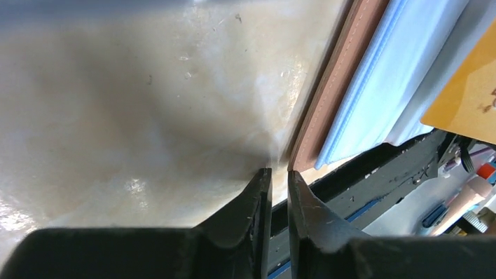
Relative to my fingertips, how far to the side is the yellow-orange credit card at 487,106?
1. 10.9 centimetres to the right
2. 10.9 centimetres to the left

1

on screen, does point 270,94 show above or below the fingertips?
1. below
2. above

2

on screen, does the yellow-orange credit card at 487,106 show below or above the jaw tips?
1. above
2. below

1

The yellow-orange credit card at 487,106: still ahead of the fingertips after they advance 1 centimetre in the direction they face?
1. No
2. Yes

2

